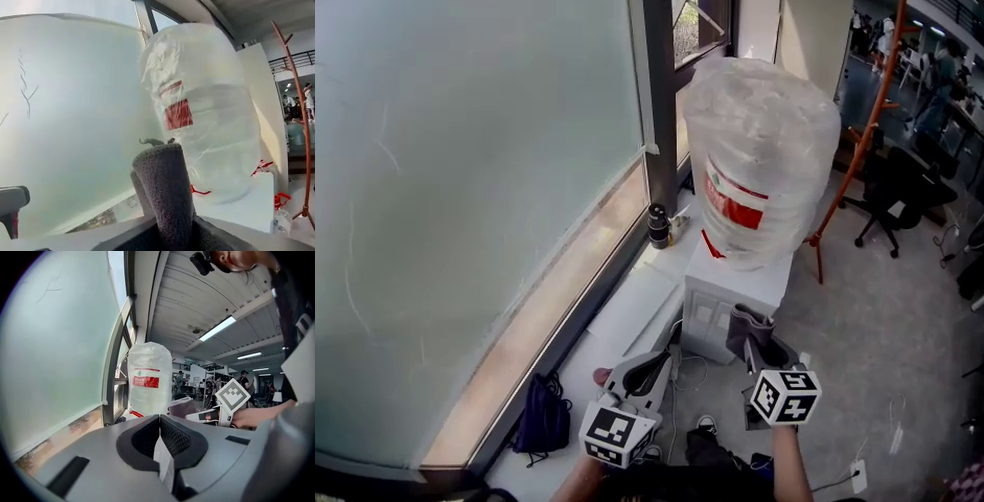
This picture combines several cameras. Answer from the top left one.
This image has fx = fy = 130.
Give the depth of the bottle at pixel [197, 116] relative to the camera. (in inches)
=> Looking through the camera, the bottle at pixel [197, 116] is about 10.5in away.
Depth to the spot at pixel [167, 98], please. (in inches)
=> The scene depth at the spot at pixel [167, 98] is 12.5in.
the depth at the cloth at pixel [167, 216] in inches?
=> The depth of the cloth at pixel [167, 216] is 3.0in.
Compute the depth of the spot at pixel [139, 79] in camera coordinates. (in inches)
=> The estimated depth of the spot at pixel [139, 79] from the camera is 38.3in.
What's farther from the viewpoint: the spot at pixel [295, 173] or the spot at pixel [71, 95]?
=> For the spot at pixel [295, 173] versus the spot at pixel [71, 95], the deeper object is the spot at pixel [295, 173].
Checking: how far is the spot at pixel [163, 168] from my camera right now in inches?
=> The scene depth at the spot at pixel [163, 168] is 3.5in.
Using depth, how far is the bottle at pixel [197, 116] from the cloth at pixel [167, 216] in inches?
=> Measured in 3D, the distance from the bottle at pixel [197, 116] to the cloth at pixel [167, 216] is 8.8in.
